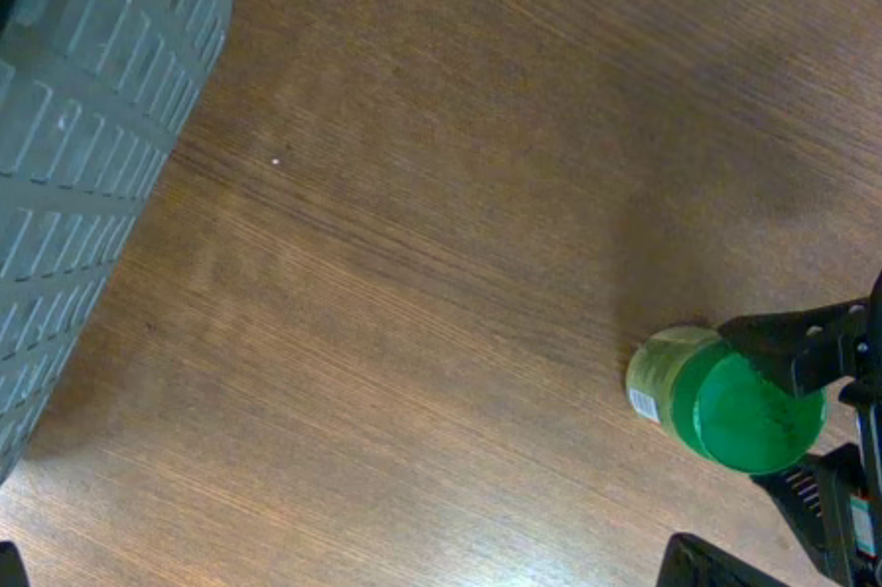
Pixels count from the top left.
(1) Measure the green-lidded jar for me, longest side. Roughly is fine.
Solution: approx. 0.10 m
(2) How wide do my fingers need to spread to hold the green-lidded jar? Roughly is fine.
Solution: approx. 0.05 m
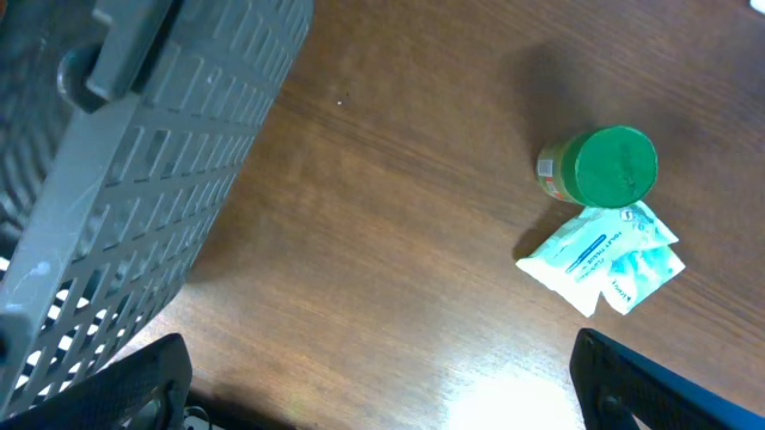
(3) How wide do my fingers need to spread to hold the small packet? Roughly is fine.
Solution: approx. 0.11 m
